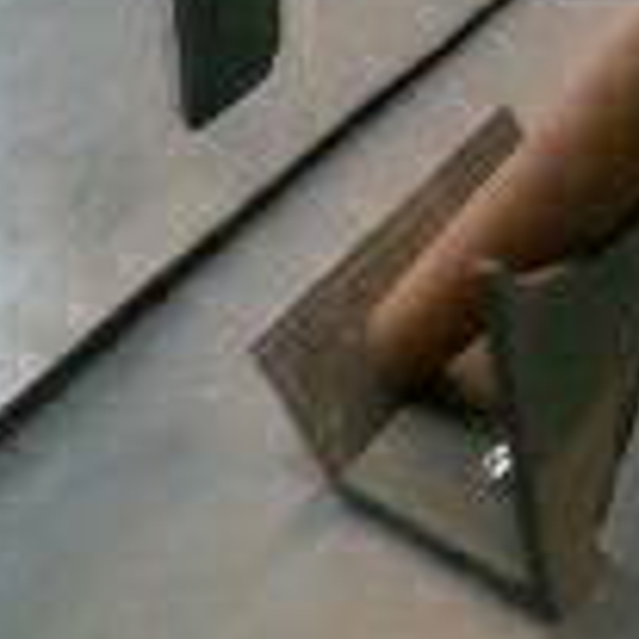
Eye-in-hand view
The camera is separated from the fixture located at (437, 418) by 28.9cm.
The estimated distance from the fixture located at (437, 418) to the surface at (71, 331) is 16.8cm.
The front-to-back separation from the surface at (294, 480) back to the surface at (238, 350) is 6.4cm.
